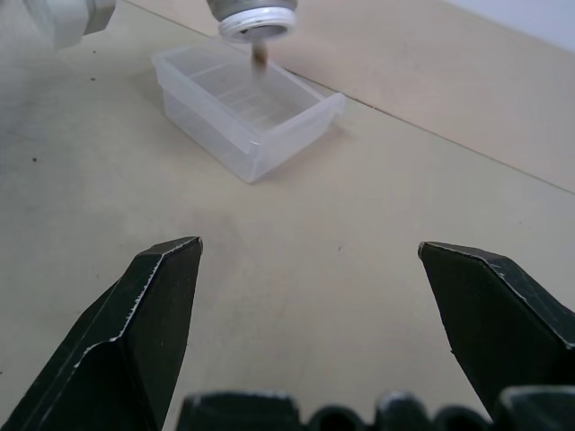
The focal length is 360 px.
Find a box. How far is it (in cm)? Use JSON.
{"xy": [247, 108], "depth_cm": 27.6}
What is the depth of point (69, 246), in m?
0.18
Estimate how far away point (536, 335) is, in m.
0.06
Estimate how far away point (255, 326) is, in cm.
18.0
